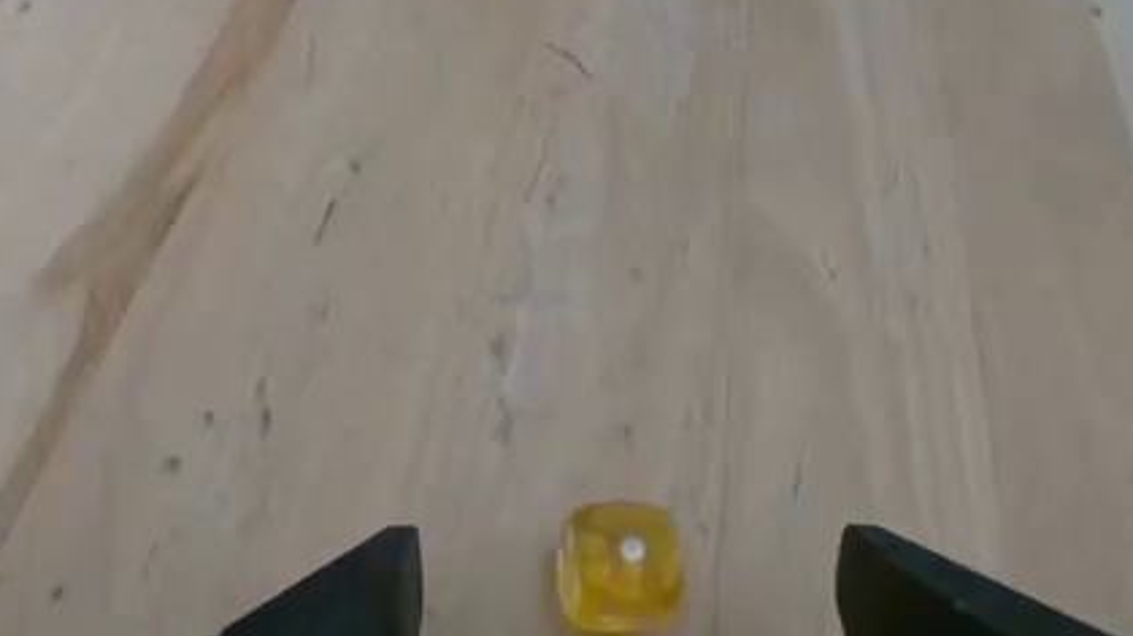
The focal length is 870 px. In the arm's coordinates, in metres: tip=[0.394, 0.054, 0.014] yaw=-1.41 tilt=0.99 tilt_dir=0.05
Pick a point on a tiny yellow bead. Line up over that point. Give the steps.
Tiny yellow bead: pixel (620, 553)
Going straight down, the gripper lands at: (622, 570)
Gap right in the picture: about -0.001 m
Gap up in the picture: about 0.002 m
Picture right, in the arm's axes = (cos(yaw), sin(yaw)) = (cos(-1.41), sin(-1.41)) = (0.160, -0.987)
Picture up, in the arm's axes = (-sin(yaw), cos(yaw)) = (0.987, 0.160)
Move = gap right * picture right + gap up * picture up = -0.001 * (0.160, -0.987) + 0.002 * (0.987, 0.160) = (0.002, 0.001) m
Target = tip + move = (0.394, 0.054) + (0.002, 0.001) = (0.396, 0.055) m
Length of the move = sqrt(0.002^2 + 0.001^2) = 0.002 m
Lined up before moving (within 0.02 m)? 0.002 < 0.02, so yes
